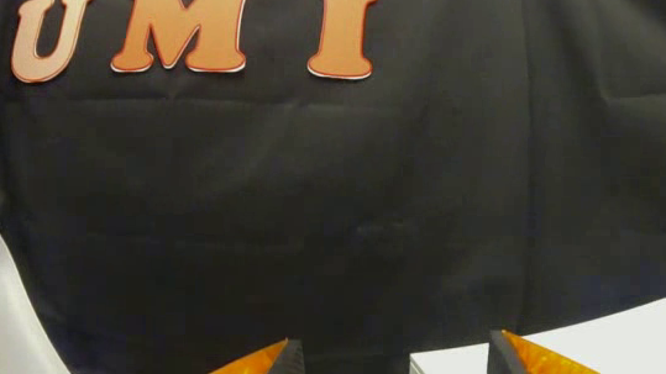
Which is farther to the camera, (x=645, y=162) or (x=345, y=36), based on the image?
(x=345, y=36)

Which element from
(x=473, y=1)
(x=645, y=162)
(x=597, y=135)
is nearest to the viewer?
(x=645, y=162)

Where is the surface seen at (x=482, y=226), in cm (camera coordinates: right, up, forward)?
(43.7, -13.6, 113.2)

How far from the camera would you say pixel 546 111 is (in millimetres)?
1077

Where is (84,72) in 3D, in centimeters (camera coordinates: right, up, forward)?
(-79.0, 39.6, 104.4)

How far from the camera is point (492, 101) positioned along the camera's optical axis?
1111 millimetres

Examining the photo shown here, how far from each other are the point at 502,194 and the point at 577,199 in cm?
22.9

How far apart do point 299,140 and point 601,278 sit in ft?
3.153

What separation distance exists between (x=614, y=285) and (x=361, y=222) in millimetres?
759

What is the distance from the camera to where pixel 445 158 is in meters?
1.113

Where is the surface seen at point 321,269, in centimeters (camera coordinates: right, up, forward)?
(-3.6, -26.8, 112.5)

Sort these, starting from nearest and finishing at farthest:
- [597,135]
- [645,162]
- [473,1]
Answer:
[645,162] → [597,135] → [473,1]

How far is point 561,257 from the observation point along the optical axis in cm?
103.5

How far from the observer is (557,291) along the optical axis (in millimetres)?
1037

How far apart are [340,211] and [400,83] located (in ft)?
1.457

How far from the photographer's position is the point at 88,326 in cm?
111.8

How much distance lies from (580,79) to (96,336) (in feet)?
5.984

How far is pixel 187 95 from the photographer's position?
1061 millimetres

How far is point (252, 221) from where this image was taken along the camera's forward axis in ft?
3.598

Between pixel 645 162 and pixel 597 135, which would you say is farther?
pixel 597 135

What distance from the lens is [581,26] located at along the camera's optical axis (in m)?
0.972

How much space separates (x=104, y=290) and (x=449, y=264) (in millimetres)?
1079

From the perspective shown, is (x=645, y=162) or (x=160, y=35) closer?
(x=645, y=162)
